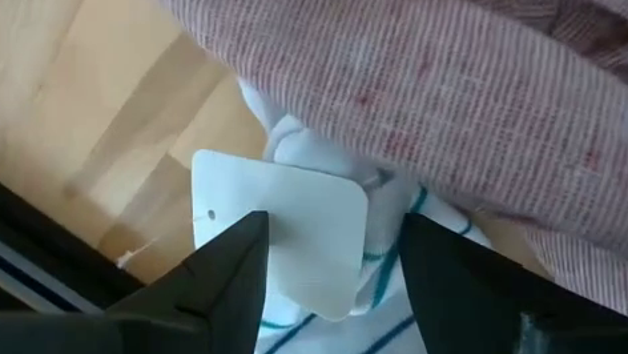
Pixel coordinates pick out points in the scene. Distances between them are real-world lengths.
What's the distance between the point at (337,350) and the point at (274,200)? Round it. Reply in plain English.

Straight-line distance, the point at (337,350) to the point at (274,200): 2 inches.

Camera distance of the white tag seen at (285,228)? Round it. Answer in a sentence.

Relative to the camera, the white tag seen at (285,228) sits at a depth of 4 inches.

Given the point at (330,256) and the point at (149,212), return the one farther from the camera. Answer in a sentence.

Seen from the camera, of the point at (330,256) and the point at (149,212) the further one is the point at (149,212).

Estimate how far from the lens the point at (32,224) is. Round it. Answer in a sentence.

The point at (32,224) lies at roughly 6 inches from the camera.

please estimate depth for the point at (43,43)
Round it. Answer in a sentence.

The camera's distance to the point at (43,43) comes out to 5 inches.

Distance from the point at (149,212) to the white tag seen at (285,228)? Round it. Answer in a sentence.

The straight-line distance between the white tag seen at (285,228) and the point at (149,212) is 3 inches.

what is distance of the point at (149,222) to the camera
Round it. Answer in a sentence.

In camera coordinates, the point at (149,222) has a depth of 6 inches.

depth of the point at (274,200)
Round it. Answer in a sentence.

From the viewpoint of this photo, the point at (274,200) is 4 inches away.

